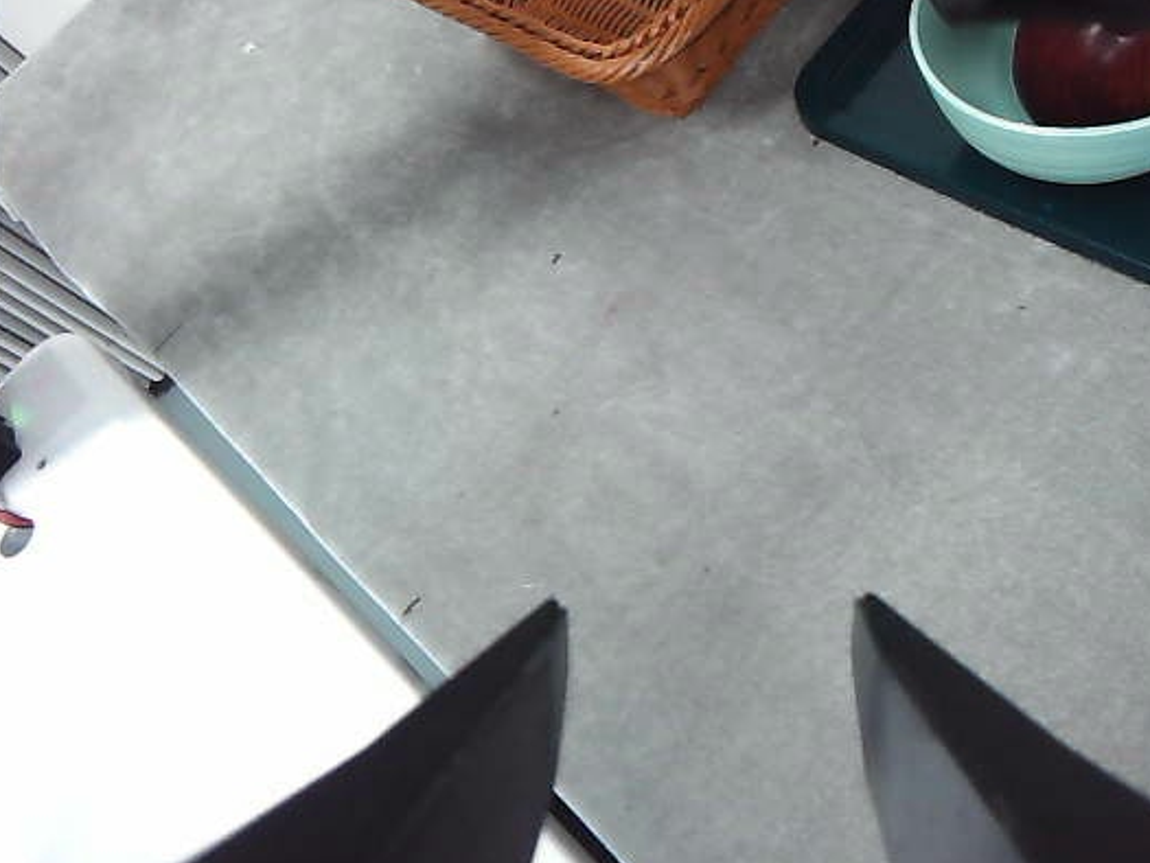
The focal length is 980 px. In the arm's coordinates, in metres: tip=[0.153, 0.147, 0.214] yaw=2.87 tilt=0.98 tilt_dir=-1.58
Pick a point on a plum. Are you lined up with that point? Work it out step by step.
Plum: pixel (1105, 68)
Where the gripper would land if lowered straight down: (955, 845)
Error right in the image ≈ 0.085 m
Error up in the image ≈ 0.220 m
Image right, in the arm's axes = (cos(yaw), sin(yaw)) = (cos(2.87), sin(2.87)) = (-0.963, 0.268)
Image up, in the arm's axes = (-sin(yaw), cos(yaw)) = (-0.268, -0.963)
Move = error right · image right + error up · image up = 0.085 · (-0.963, 0.268) + 0.220 · (-0.268, -0.963) = (-0.141, -0.189) m
Goal = tip + move = (0.153, 0.147) + (-0.141, -0.189) = (0.012, -0.042) m
Distance to move = √((-0.141)² + (-0.189)²) = 0.236 m
Lined up (within 0.02 m)? 0.236 ≥ 0.02, so no
